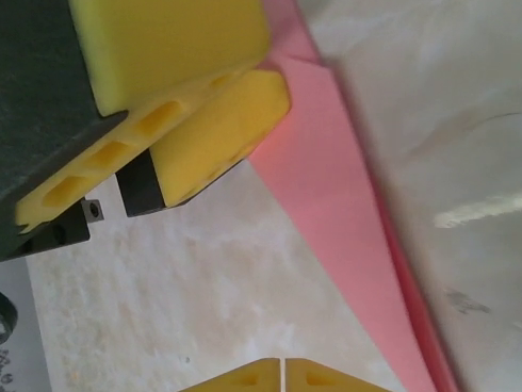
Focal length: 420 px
**left or right of the gripper, the sheet near (x=335, y=183)?
Options: right | left**
right

**Tell me the along-axis distance from the gripper's tips to the sheet near (x=335, y=183).
Options: 13.9 centimetres | 6.8 centimetres | 9.7 centimetres**
6.8 centimetres

**Along the gripper frame's vertical axis, how far is the sheet near (x=335, y=183) from where the gripper points?
Options: 2.0 centimetres up | 2.0 centimetres down**
2.0 centimetres up

